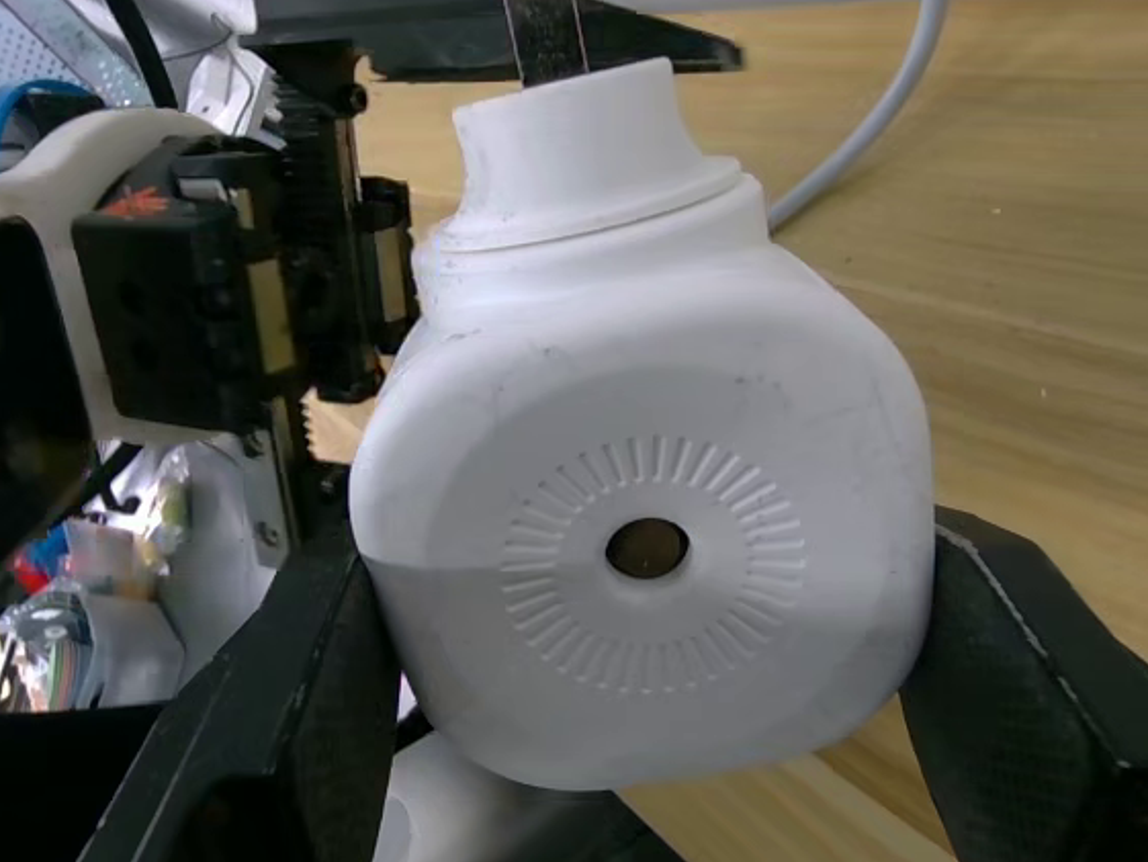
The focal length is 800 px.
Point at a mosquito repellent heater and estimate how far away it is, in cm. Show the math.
Position in the image: (645, 543)
Endpoints: (556, 85), (704, 773)
Apparent span = sqrt((704 - 556)**2 + (773 - 85)**2) = 704 px
Physical span ~ 7.1 cm
Distance = focal length * physical span / apparent span = 800 * 7.1 / 704 = 8.1 cm
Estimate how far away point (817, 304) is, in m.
0.071
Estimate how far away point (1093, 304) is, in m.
0.220
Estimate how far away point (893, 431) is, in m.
0.074
